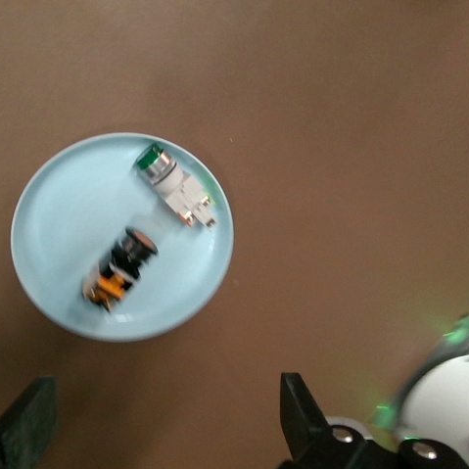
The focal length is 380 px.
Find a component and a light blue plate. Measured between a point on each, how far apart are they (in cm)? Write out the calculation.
Component: pixel (182, 191), depth ≈ 29.9 cm
Light blue plate: pixel (77, 205), depth ≈ 31.4 cm
Gap in the image plane ≈ 8.8 cm
Depth gap = 31.4 − 29.9 = 1.5 cm
Distance = √(gap in the image plane² + depth gap²) = √(8.8² + 1.5²) = 8.9 cm
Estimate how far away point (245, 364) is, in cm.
42.2
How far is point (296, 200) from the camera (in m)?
0.367
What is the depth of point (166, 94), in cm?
30.4
